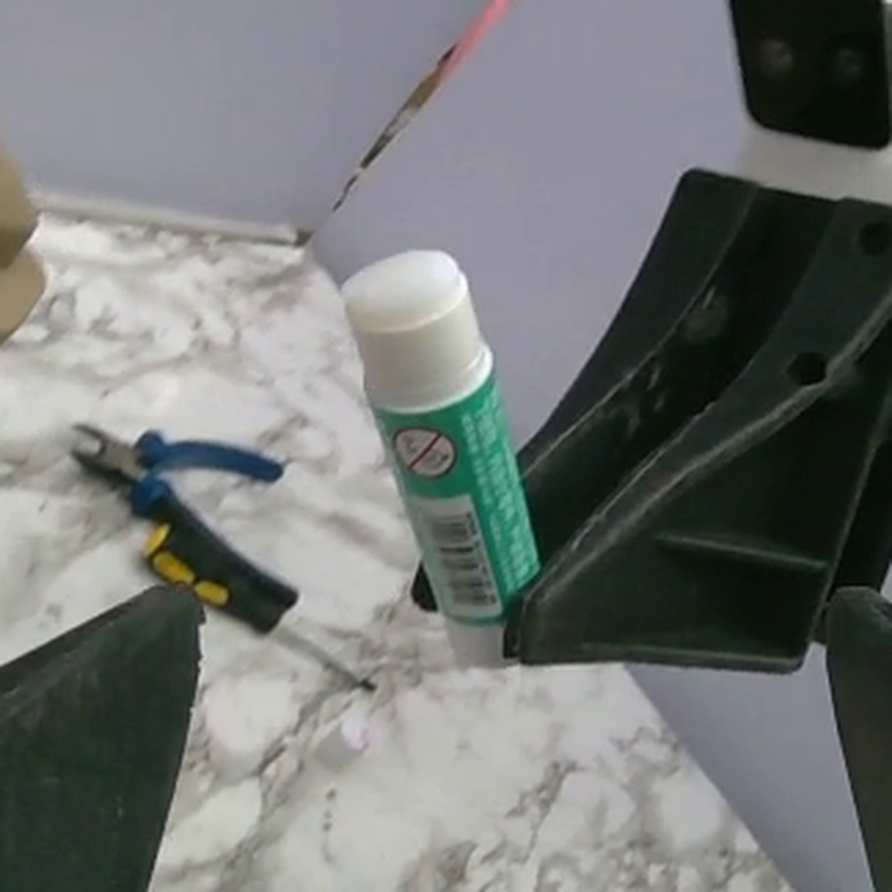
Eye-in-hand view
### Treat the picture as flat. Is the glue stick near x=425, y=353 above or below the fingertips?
above

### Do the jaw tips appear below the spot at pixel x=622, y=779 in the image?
no

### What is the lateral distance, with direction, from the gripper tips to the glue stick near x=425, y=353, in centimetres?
1.1 centimetres to the left

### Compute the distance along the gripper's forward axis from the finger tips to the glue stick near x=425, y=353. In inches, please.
1.0 inches

